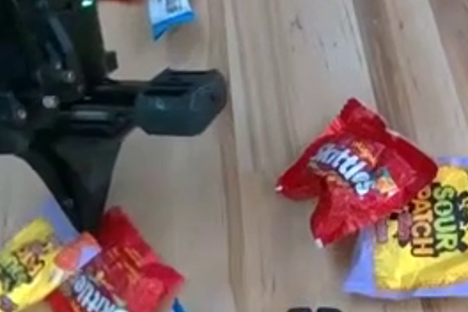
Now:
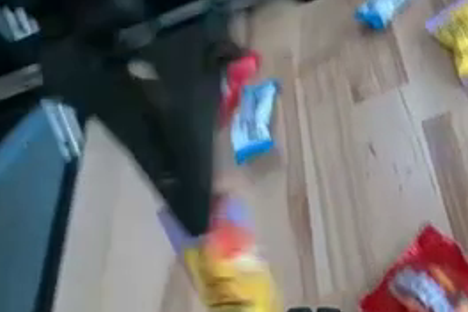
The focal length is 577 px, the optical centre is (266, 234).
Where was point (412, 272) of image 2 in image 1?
[334, 148]
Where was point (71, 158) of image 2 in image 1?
out of view
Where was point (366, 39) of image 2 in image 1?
out of view
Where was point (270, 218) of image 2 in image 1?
hidden
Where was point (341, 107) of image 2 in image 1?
out of view
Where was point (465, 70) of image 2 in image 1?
out of view
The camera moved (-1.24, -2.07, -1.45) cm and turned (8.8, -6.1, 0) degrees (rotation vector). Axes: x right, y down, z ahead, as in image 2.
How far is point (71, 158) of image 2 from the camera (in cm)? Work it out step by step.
In image 1: out of view, so can't triangulate
Estimated depth ≈ 57.3 cm
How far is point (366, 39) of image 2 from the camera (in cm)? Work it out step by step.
In image 1: out of view, so can't triangulate
Estimated depth ≈ 46.8 cm
